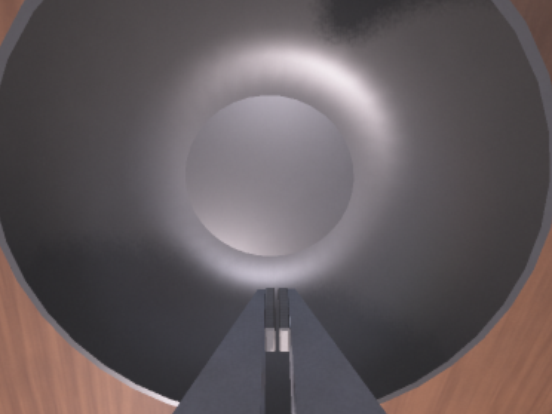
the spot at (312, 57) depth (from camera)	154 millimeters.
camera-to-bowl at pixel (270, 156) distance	173 millimeters.
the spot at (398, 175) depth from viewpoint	170 millimeters.
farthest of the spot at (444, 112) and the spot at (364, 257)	The spot at (364, 257).
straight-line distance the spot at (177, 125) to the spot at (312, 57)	60 millimeters.
